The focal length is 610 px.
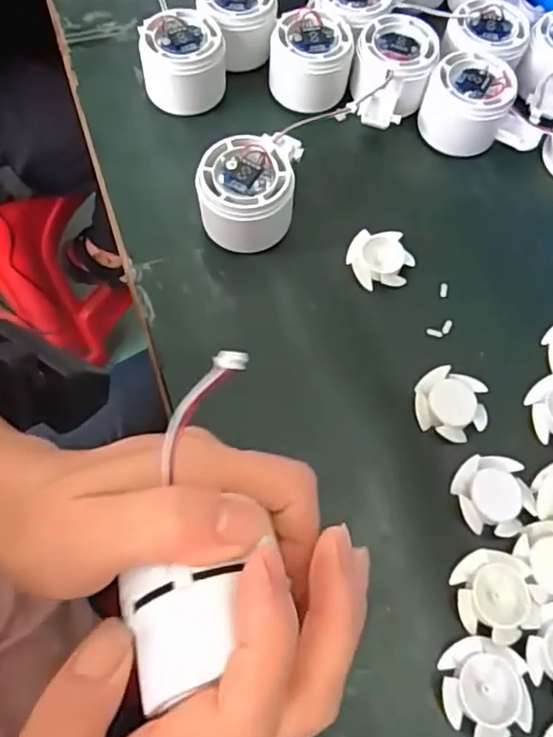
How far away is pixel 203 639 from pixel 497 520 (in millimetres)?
194

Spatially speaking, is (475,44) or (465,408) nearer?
(465,408)

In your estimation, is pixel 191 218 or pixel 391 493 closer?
pixel 391 493

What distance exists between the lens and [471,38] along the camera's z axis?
1.332ft

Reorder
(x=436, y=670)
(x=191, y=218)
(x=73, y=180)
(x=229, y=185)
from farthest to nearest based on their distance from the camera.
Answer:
1. (x=73, y=180)
2. (x=191, y=218)
3. (x=229, y=185)
4. (x=436, y=670)

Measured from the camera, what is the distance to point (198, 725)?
0.177 metres

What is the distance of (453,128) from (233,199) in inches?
6.70

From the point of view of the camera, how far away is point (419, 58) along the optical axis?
15.63 inches

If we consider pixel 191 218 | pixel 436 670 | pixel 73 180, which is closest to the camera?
pixel 436 670

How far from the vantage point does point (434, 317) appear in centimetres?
38.5

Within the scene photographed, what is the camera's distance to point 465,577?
0.329 m

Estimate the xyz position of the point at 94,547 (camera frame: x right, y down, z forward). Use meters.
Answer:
(-0.055, 0.051, 0.196)

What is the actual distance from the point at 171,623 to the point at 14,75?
0.608m

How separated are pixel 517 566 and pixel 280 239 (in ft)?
0.731

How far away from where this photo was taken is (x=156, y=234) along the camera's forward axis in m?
0.392

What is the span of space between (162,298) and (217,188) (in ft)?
0.251

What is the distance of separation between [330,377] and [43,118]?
0.457 meters

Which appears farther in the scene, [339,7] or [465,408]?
[339,7]

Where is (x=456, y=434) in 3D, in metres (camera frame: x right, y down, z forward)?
(0.100, 0.032, 0.354)

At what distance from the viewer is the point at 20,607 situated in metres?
0.407

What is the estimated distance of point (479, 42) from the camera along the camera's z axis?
40.3cm

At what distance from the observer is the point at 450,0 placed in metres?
0.457

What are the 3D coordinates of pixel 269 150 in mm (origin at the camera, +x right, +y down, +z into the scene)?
(-4, -137, 359)
